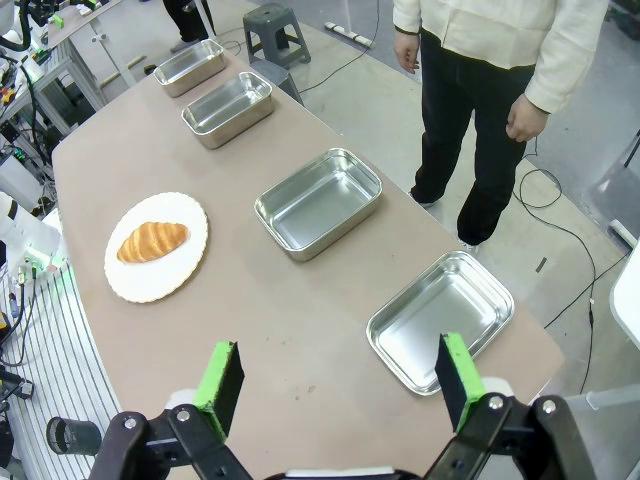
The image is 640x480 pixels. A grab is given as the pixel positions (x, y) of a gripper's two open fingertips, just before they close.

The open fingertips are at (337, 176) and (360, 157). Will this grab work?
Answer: Yes

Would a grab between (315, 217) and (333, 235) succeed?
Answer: No

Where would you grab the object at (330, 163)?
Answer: [[251, 232], [283, 219]]

